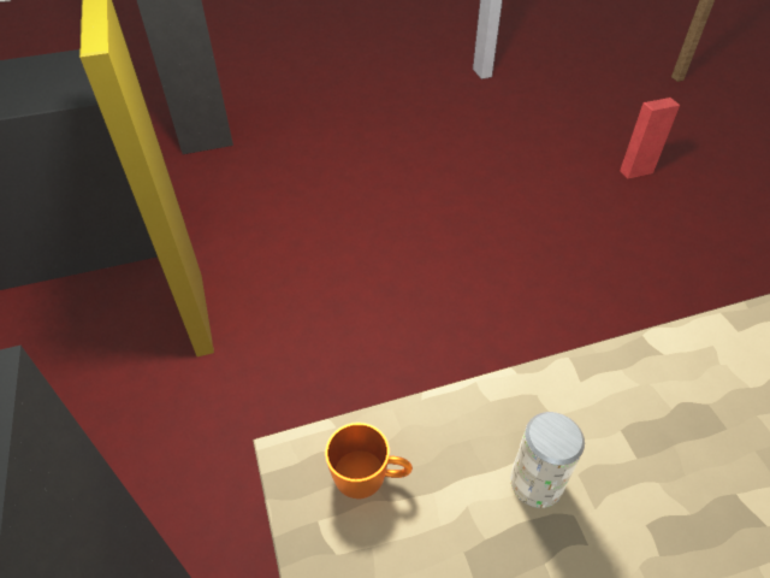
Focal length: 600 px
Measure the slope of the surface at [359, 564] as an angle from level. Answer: 0 deg
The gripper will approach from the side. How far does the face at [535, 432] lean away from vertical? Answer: 88 deg
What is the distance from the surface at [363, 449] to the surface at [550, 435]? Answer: 24.6 cm
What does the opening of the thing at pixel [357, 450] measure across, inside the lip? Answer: 7.3 cm
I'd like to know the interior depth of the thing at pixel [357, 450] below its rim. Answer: 5.8 cm
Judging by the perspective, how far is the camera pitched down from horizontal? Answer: 47 deg
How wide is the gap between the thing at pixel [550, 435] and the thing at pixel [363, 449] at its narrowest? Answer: 12.5 cm
